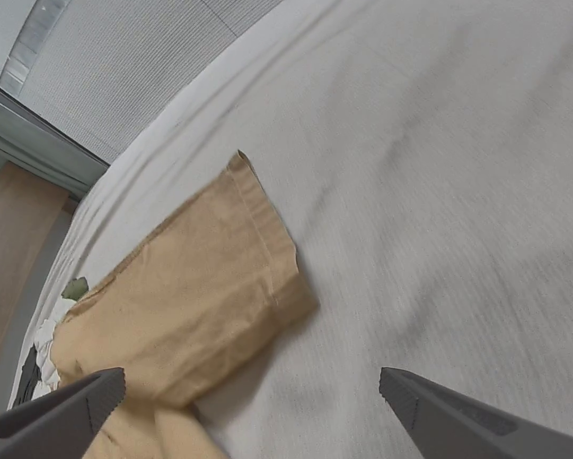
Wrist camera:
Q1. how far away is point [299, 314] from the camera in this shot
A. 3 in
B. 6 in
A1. B. 6 in

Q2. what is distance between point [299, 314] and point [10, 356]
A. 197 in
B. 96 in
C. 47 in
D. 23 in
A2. C. 47 in

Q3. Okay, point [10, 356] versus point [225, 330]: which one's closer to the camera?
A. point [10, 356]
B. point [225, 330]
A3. B. point [225, 330]

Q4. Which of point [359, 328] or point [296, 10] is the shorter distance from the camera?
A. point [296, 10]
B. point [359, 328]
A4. B. point [359, 328]

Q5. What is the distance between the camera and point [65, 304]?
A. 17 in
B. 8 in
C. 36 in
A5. A. 17 in

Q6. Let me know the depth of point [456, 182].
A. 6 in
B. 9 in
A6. A. 6 in

